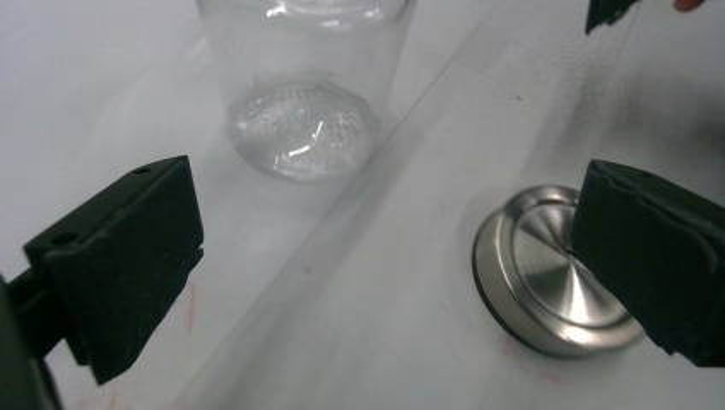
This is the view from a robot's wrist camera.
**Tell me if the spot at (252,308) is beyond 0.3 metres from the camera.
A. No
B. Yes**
A

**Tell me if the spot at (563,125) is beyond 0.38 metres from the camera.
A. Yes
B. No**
B

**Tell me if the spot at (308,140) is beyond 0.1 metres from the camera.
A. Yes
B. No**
A

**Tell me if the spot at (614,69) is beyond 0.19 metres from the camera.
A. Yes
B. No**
A

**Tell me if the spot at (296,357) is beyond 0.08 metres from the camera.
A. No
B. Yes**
B

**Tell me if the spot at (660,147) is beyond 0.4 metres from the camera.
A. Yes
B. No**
B

